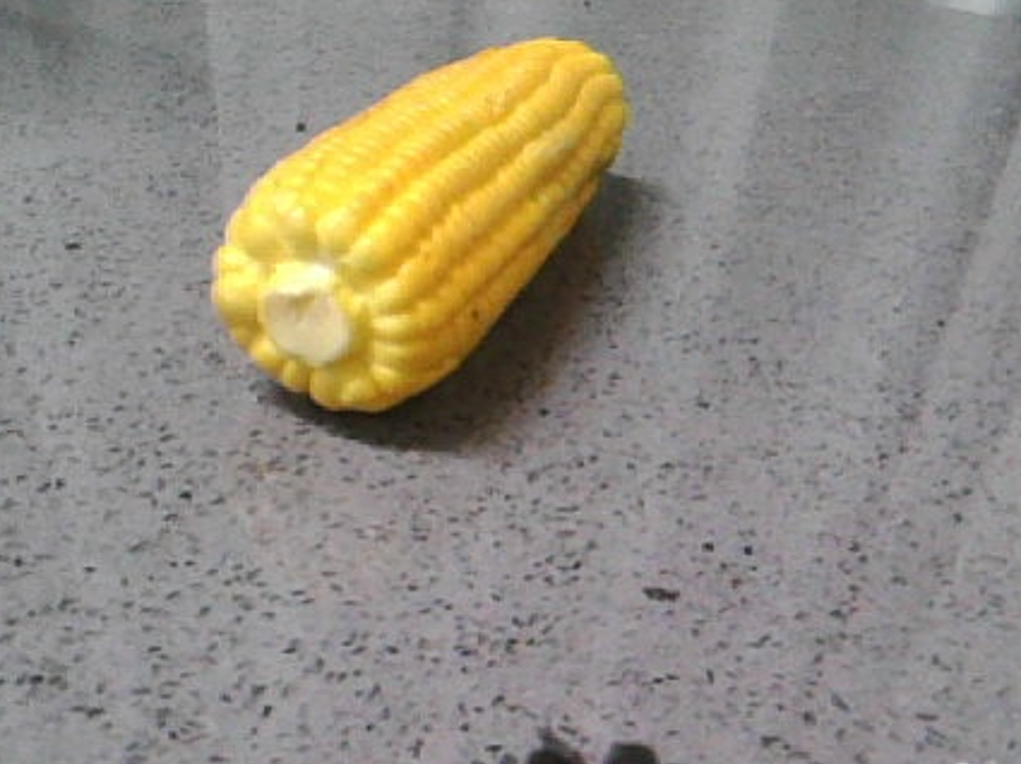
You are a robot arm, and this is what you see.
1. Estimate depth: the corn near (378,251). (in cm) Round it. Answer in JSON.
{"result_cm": 20}
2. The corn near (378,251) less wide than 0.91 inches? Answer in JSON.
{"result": false}
